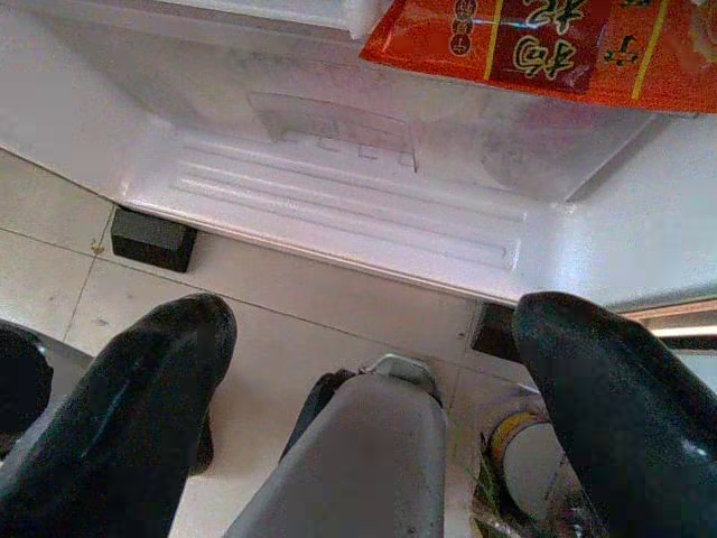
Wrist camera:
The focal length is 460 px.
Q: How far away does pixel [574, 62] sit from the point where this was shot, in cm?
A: It's about 22.6 cm away.
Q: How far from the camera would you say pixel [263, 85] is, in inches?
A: Around 15.5 in.
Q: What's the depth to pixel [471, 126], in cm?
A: Maybe 36.8 cm.
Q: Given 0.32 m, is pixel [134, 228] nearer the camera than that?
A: No.
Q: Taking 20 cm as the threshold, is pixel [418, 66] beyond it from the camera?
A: Yes.
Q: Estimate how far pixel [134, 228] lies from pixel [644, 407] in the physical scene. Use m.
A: Somewhere around 0.668 m.
